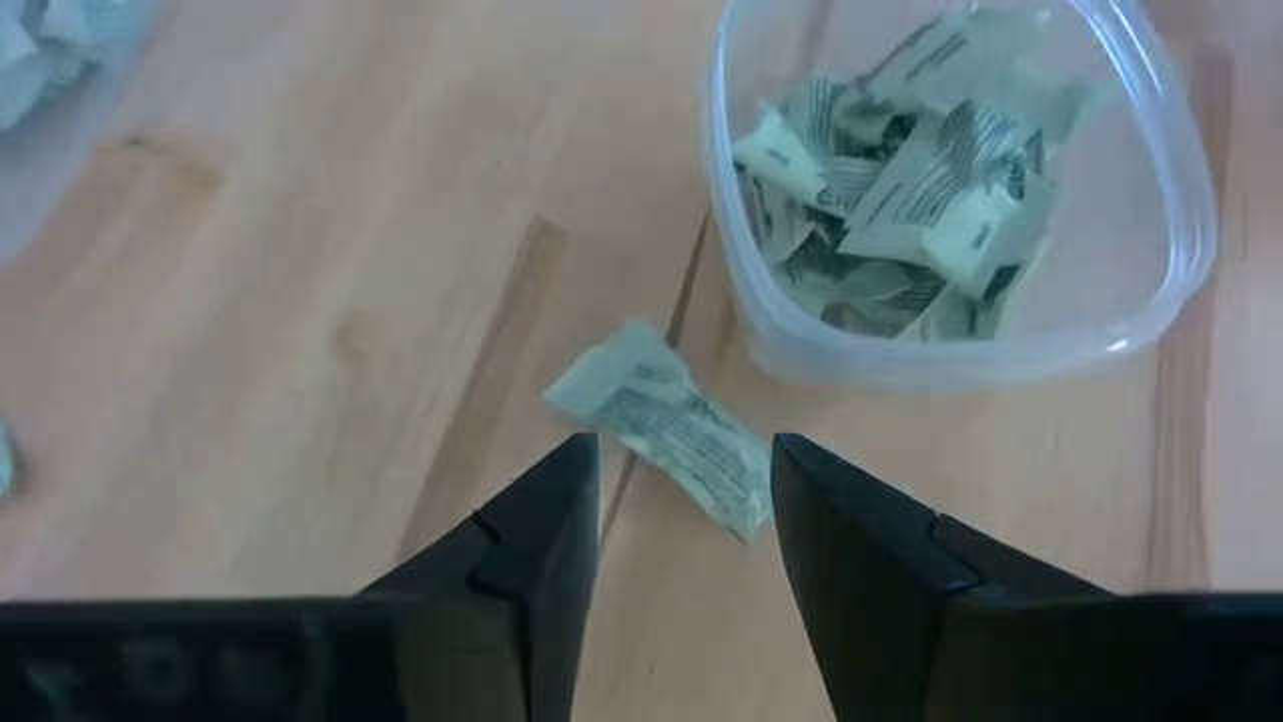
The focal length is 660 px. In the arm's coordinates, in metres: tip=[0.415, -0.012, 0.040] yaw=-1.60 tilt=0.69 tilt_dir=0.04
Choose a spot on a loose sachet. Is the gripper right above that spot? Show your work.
Loose sachet: pixel (662, 424)
Where the gripper would land: (692, 497)
Gap right in the picture ≈ -0.006 m
Gap up in the picture ≈ 0.016 m
Picture right, in the arm's axes = (cos(yaw), sin(yaw)) = (cos(-1.60), sin(-1.60)) = (-0.029, -1.000)
Picture up, in the arm's axes = (-sin(yaw), cos(yaw)) = (1.000, -0.029)
Move = gap right × picture right + gap up × picture up = -0.006 × (-0.029, -1.000) + 0.016 × (1.000, -0.029) = (0.016, 0.006) m
Target = tip + move = (0.415, -0.012) + (0.016, 0.006) = (0.431, -0.006) m
Distance to move = √(0.016² + 0.006²) = 0.017 m
Lined up (within 0.02 m)? 0.017 < 0.02, so yes
